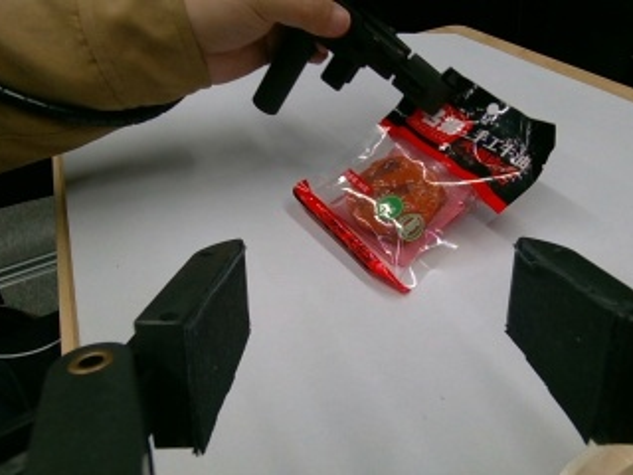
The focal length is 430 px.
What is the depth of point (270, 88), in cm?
33.4
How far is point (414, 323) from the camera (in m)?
0.238
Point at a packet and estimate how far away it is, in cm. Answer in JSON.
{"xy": [452, 163], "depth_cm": 29.7}
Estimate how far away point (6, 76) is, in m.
0.282
